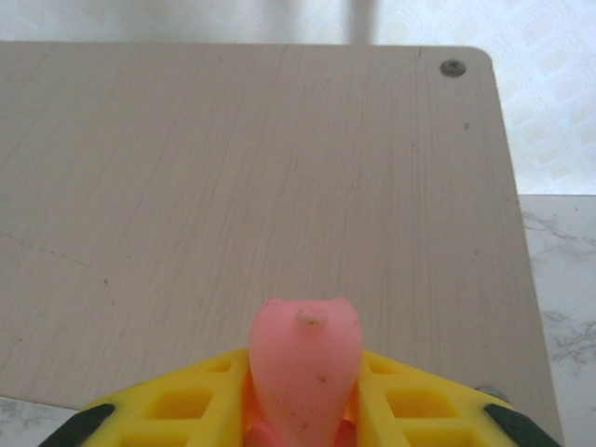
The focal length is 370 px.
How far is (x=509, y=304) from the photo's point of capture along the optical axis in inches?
4.87

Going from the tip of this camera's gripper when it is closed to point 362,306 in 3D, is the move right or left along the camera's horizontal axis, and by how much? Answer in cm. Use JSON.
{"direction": "right", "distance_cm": 2.2}

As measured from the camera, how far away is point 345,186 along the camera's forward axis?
0.15 meters

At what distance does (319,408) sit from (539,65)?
0.43 meters

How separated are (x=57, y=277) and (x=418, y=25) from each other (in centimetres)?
35.2

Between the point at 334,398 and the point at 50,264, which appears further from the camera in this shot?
the point at 50,264

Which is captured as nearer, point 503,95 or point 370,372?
point 370,372

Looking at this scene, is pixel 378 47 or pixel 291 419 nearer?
pixel 291 419

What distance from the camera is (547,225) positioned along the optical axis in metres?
0.52

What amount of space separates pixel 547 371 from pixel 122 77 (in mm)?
240

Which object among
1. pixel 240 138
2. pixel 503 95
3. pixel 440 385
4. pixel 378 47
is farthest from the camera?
pixel 503 95

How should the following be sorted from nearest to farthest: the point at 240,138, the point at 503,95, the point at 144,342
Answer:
the point at 144,342 < the point at 240,138 < the point at 503,95

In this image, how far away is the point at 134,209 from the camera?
0.521 feet

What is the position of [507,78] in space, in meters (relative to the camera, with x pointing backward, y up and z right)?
(-0.381, 0.155, 0.220)

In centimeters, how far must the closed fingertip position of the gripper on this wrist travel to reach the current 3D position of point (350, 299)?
4.2

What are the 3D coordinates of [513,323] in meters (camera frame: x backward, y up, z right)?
(-0.120, -0.032, 0.071)

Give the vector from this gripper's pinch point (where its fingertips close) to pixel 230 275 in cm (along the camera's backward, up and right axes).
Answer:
(-4.5, 1.8, -2.6)

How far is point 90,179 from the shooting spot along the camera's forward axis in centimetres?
17.0

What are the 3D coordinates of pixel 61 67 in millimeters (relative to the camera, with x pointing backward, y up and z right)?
(-219, 96, -142)

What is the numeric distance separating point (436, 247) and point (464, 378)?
0.151ft

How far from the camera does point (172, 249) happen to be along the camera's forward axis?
146 millimetres

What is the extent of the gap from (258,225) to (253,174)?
0.03m

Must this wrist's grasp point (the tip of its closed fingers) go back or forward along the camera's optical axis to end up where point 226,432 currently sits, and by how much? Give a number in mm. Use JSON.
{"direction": "back", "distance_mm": 31}

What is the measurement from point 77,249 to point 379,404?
13.8cm

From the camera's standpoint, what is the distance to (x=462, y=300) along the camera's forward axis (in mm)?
126

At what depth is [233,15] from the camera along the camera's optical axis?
1.117 ft

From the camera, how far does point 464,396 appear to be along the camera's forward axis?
6.6 centimetres
